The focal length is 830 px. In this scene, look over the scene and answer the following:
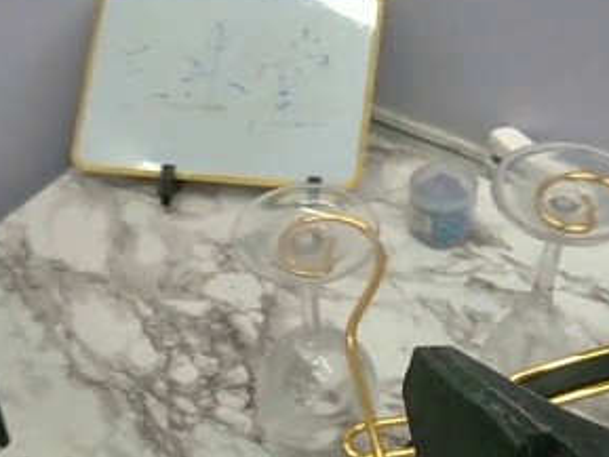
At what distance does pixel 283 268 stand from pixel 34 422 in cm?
36.2

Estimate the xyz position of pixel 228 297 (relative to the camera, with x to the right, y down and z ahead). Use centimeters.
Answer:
(-6.9, 6.2, 73.9)

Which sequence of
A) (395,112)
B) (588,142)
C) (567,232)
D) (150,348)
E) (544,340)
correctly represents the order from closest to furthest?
(567,232)
(544,340)
(150,348)
(588,142)
(395,112)

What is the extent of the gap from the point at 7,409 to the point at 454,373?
0.614m

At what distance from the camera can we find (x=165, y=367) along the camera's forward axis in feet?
2.252

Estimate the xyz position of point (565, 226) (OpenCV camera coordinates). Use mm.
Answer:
(121, -1, 405)

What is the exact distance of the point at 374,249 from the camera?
397mm

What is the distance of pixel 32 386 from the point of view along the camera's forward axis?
67.9cm

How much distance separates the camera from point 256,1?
2.790ft

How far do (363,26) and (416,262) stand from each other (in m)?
0.240

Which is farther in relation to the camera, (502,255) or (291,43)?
(291,43)

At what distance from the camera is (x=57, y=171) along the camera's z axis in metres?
0.925

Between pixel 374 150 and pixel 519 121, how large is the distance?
14.3 centimetres

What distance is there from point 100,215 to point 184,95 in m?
0.149

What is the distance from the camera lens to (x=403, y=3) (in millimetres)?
825

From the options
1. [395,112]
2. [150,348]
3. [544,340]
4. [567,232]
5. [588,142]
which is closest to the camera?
[567,232]

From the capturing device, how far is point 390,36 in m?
0.861

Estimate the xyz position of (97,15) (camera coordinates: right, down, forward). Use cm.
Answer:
(-22.2, -22.8, 87.7)

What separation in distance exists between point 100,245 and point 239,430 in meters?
0.259

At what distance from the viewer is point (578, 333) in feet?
2.263

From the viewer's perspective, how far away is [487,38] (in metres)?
0.791

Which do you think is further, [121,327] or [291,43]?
[291,43]

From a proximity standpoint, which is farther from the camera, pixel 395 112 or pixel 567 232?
pixel 395 112
